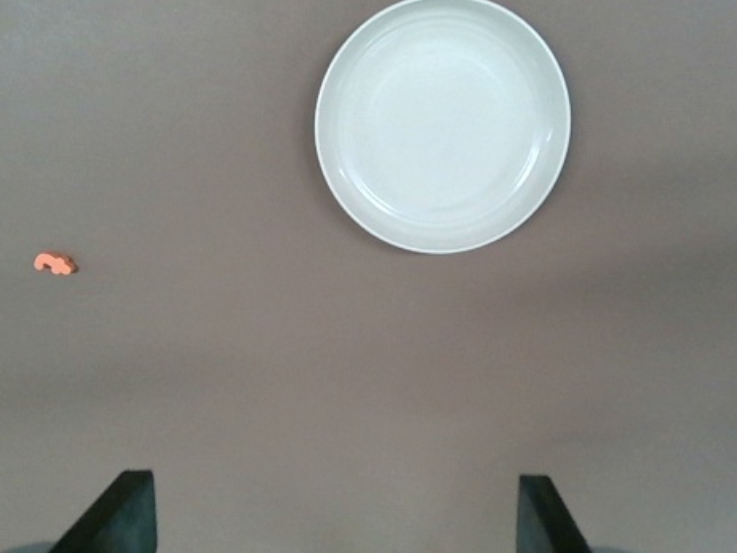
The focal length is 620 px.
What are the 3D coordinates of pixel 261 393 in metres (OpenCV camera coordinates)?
(-0.099, 0.109, 0.581)

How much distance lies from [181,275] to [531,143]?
318 mm

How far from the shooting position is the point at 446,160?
1.651 feet

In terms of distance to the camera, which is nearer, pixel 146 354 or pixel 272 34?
pixel 272 34

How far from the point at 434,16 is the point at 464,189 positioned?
137mm

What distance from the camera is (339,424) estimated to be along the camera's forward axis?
58.9 cm

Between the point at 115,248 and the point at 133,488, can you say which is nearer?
the point at 133,488

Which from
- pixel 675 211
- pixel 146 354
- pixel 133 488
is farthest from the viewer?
pixel 146 354

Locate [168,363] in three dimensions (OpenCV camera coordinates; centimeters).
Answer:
(-18.3, 8.0, 57.4)

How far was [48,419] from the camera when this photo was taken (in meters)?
0.597

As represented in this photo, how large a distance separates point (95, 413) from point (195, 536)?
16.4 cm

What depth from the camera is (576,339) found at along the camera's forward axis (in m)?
0.553

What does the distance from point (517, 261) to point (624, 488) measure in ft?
0.860

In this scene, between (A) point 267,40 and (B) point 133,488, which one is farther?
(A) point 267,40

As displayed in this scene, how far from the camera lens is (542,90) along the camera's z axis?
0.473 meters

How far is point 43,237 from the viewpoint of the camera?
53.9 centimetres

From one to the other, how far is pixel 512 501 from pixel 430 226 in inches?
11.56

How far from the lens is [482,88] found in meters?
0.484

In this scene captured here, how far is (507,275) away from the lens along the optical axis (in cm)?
53.7

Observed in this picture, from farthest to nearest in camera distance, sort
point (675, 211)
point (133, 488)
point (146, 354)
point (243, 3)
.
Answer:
point (146, 354), point (675, 211), point (243, 3), point (133, 488)

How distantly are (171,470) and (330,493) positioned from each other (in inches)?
6.15

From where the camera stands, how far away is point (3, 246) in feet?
1.779

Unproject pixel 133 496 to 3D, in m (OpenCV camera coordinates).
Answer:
(-0.052, 0.049, 0.138)
